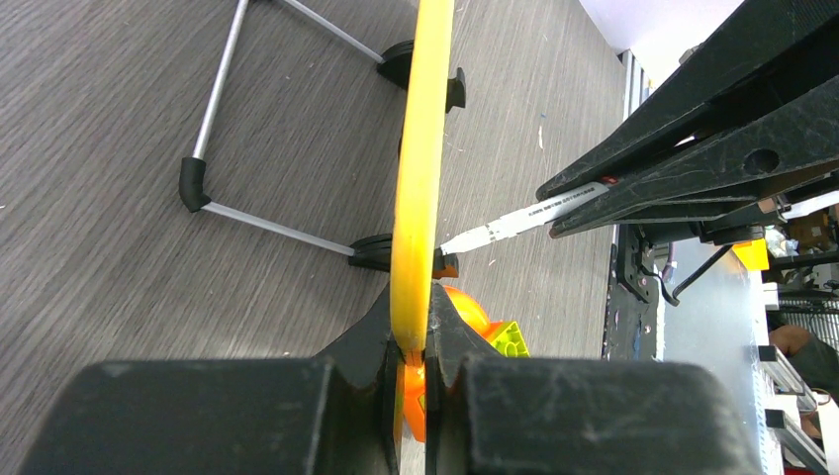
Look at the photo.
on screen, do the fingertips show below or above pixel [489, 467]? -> above
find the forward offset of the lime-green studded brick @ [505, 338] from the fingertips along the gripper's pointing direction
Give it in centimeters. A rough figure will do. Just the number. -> 6
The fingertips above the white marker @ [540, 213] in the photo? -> no
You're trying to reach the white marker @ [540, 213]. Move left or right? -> right
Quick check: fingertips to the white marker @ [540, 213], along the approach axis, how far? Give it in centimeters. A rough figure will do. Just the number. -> 4
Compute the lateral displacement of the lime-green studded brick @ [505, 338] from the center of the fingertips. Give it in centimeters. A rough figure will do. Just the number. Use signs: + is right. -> +6
